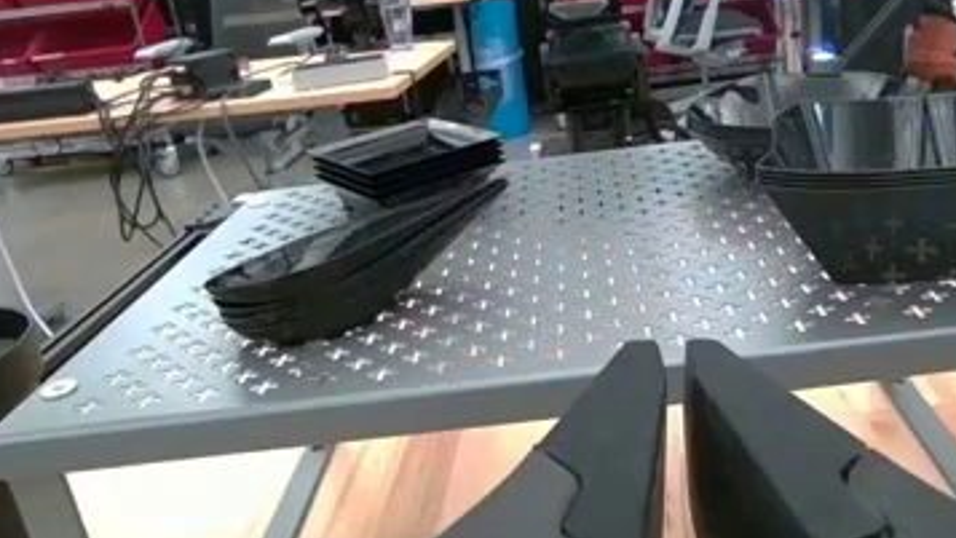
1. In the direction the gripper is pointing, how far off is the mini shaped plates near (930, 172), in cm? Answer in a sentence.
In the pointing direction, the distance still to close between the jaws and the mini shaped plates near (930, 172) is 12 centimetres.
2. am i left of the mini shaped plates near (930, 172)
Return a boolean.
true
